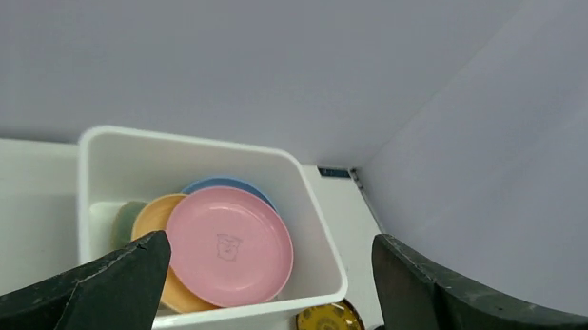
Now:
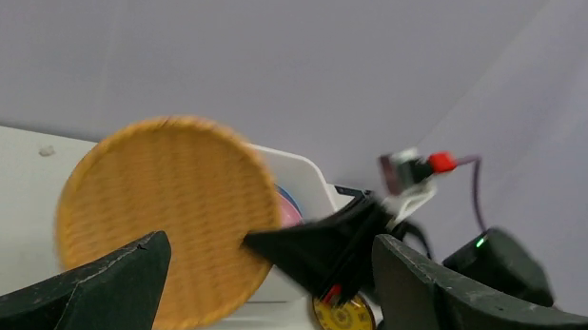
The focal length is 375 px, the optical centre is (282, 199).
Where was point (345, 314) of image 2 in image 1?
[333, 328]
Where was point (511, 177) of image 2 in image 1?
[519, 164]
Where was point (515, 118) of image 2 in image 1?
[528, 94]
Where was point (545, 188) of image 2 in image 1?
[559, 180]
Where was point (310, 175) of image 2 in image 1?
[289, 172]
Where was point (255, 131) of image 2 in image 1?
[221, 113]
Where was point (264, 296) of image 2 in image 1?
[237, 329]
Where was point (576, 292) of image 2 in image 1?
[585, 299]
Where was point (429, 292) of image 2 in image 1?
on the gripper
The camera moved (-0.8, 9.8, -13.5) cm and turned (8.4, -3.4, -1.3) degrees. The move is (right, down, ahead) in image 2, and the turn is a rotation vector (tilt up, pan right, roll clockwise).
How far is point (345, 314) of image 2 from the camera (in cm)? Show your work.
Match in image 1: (333, 328)
Lens distortion: small
Corrected for the turn = (333, 328) rotated by (-8.4, 3.4, 1.3) degrees = (356, 396)
Shift in y = 396 - 314 = 82 px
Pixels from centre = 396 - 199 = 197 px
Depth = (focal length * move down - pixels from centre * move ahead) / shift = (375 * 9.8 - 197 * (-13.5)) / 82 = (3675 - (-2659.5)) / 82 = 6334.5 / 82 = 77.2 cm
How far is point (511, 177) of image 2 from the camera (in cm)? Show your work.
Match in image 1: (519, 164)
Lens distortion: small
Corrected for the turn = (519, 164) rotated by (-8.4, 3.4, 1.3) degrees = (551, 225)
Shift in y = 225 - 177 = 48 px
Pixels from centre = 225 - 199 = 26 px
Depth = (focal length * move down - pixels from centre * move ahead) / shift = (375 * 9.8 - 26 * (-13.5)) / 48 = (3675 - (-351)) / 48 = 4026 / 48 = 83.9 cm
